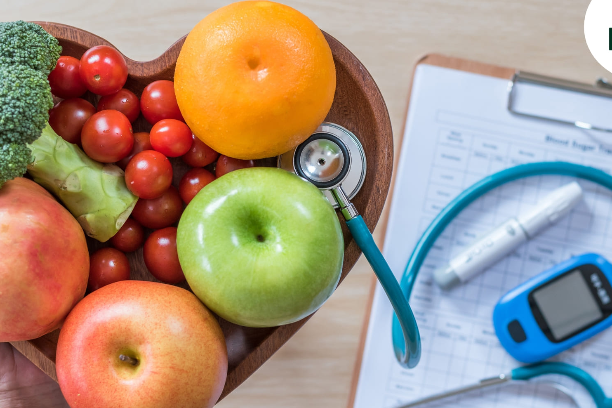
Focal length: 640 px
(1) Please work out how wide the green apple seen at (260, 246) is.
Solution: 0.079 m
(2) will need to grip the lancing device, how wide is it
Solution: 0.018 m
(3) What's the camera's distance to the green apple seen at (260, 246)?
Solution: 0.302 m
